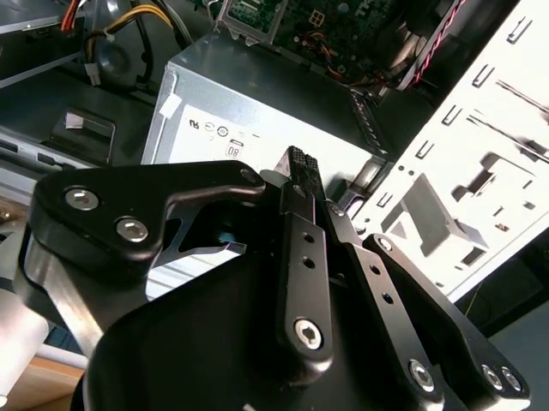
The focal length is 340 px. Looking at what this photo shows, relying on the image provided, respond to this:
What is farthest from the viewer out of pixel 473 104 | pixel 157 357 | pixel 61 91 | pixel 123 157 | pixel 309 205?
pixel 61 91

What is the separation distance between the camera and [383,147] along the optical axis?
223 millimetres

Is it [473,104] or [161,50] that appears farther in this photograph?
[161,50]

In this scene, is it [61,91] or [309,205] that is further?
[61,91]

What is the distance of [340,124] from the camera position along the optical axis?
225 millimetres

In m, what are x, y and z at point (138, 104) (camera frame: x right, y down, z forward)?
(-0.137, -0.100, 0.342)

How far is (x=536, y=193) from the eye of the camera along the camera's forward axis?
0.400 metres

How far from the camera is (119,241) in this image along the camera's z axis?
6.9 centimetres

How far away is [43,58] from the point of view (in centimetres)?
26.2

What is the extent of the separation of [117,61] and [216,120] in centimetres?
19.4

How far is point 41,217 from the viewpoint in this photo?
6.9 cm

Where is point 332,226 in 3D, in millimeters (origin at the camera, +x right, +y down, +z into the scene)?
(21, 8, 119)

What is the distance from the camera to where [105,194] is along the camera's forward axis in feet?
0.259

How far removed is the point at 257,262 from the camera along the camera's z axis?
0.090 metres

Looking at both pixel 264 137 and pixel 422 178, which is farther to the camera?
pixel 422 178

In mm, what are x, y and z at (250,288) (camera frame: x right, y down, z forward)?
(-5, 20, 81)

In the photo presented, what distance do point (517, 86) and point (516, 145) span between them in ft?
0.224

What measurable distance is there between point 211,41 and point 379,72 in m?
0.123

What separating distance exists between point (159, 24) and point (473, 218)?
0.409 metres

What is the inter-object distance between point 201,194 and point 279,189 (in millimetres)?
41

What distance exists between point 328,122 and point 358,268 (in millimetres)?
140

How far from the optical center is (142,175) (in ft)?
0.300

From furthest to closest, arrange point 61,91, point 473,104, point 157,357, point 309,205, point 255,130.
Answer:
1. point 61,91
2. point 255,130
3. point 473,104
4. point 309,205
5. point 157,357
